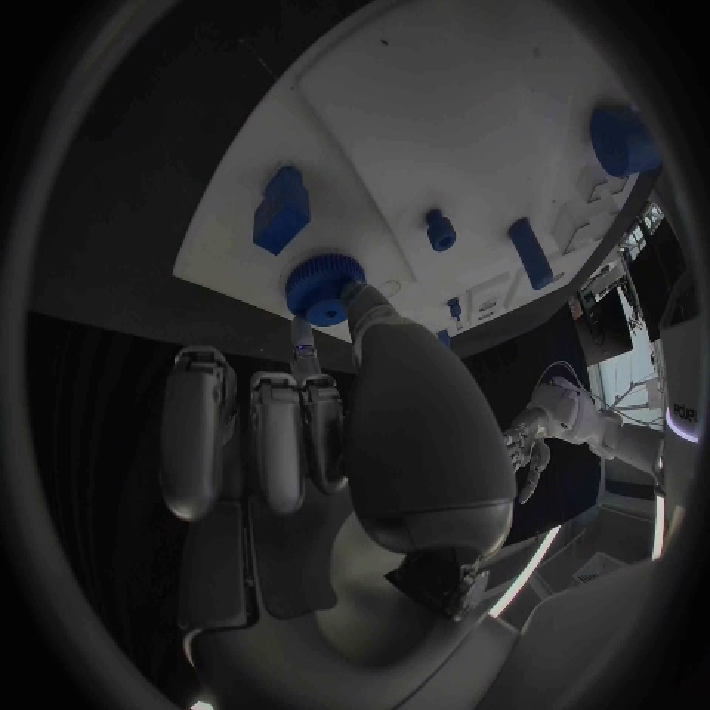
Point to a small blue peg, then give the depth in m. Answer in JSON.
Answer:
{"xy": [438, 228], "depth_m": 0.082}

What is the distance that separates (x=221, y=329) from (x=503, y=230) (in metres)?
0.24

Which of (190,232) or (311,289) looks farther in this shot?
(311,289)

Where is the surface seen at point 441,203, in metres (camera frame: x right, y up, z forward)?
(0.045, 0.060, 0.082)

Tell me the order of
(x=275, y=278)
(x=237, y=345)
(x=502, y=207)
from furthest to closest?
(x=237, y=345) → (x=275, y=278) → (x=502, y=207)

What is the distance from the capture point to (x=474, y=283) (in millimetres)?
187

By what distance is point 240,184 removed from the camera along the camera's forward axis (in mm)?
66

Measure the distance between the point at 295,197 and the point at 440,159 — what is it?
5.9cm

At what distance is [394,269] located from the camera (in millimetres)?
146

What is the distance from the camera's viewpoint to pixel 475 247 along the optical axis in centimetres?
11.5

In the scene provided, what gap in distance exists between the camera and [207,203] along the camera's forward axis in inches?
2.65

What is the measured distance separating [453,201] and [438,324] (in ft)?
0.70

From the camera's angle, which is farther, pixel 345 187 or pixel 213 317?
pixel 213 317

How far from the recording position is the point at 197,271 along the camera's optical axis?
3.83 inches

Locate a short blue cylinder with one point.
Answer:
(531, 252)

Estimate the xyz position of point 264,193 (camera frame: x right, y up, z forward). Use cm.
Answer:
(-3.9, 5.8, 7.3)

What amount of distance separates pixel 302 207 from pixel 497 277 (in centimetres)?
21.7

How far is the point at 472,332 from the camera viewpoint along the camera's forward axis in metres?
0.37

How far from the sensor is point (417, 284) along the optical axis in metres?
0.17

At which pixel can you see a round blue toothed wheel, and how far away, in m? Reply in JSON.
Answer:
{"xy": [323, 283], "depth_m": 0.121}
